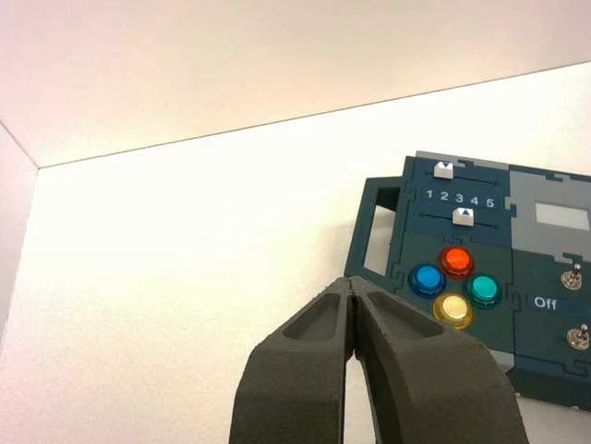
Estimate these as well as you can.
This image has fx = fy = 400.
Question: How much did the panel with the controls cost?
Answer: Can't tell from the photo.

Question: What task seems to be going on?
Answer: Perhaps operating a control panel.

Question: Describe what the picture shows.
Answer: A dark gripper points over a white surface toward a dark panel with a handle, two sliders, four round coloured buttons, metal toggle switches and a small blank screen.

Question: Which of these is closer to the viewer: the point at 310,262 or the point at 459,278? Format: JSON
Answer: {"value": "point at 459,278"}

